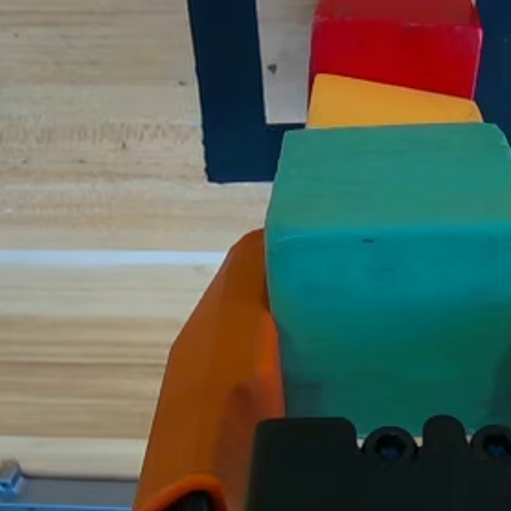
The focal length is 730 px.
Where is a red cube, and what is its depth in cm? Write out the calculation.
Pixel: (394, 46)
Edges: (312, 29), (480, 45)
Size in the image = sqrt((480 - 312)**2 + (45 - 29)**2) = 169 px
True size ~ 3.9 cm
Depth = focal length * true size / size in the image = 730 * 3.9 / 169 = 16.8 cm
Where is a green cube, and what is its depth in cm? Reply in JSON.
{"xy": [401, 260], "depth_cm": 10.7}
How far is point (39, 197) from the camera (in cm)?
24.2
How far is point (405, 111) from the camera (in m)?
0.163
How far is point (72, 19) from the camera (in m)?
0.211
